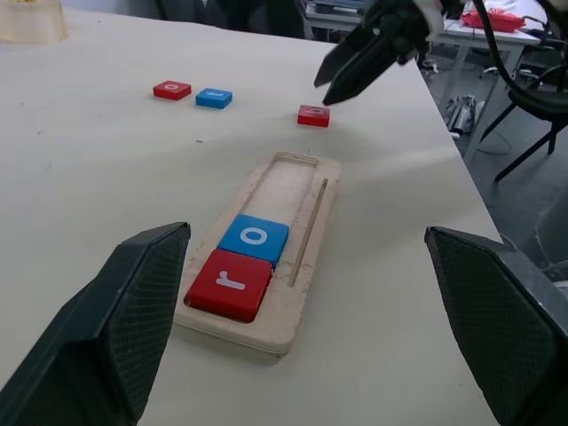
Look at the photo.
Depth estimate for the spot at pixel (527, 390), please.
6.2 centimeters
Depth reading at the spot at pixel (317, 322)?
15.2 centimeters
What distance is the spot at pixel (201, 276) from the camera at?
14.9 centimeters
